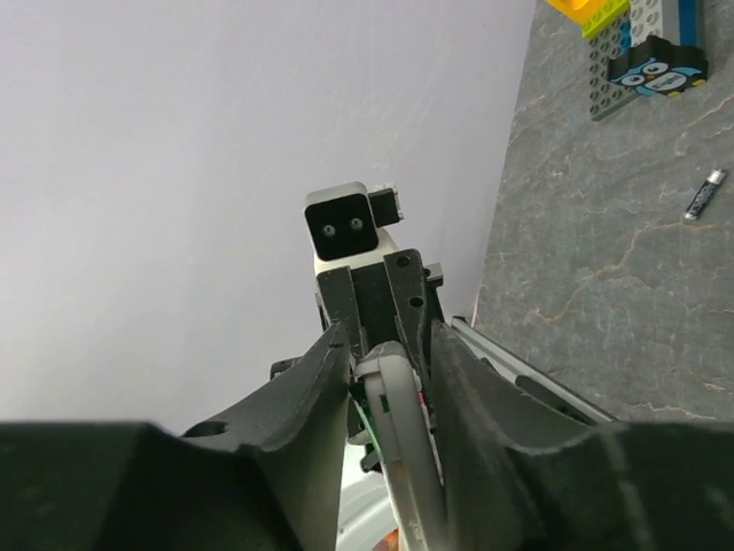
end effector tip to the owl block near (645, 46) distance (cm)	36.6
